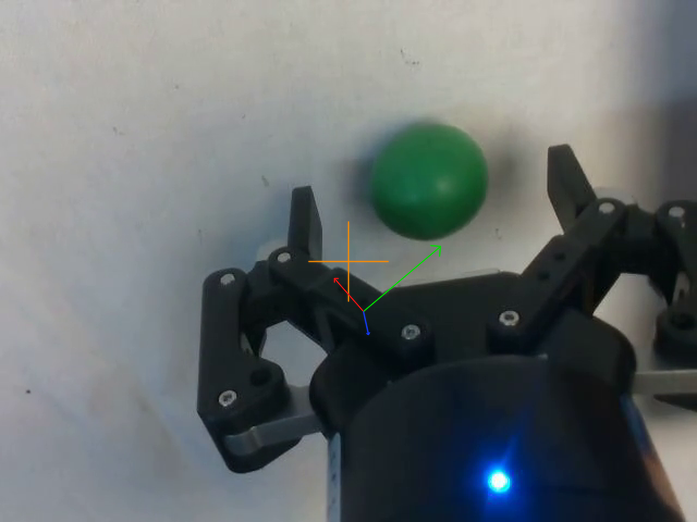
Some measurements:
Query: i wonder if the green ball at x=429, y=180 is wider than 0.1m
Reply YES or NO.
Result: NO
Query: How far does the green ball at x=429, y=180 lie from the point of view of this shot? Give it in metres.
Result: 0.228m
